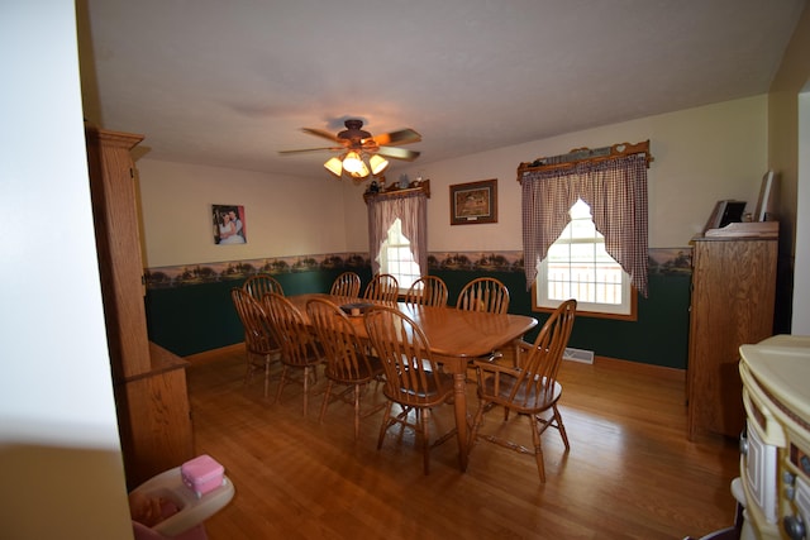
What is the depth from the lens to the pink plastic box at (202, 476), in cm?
87.2
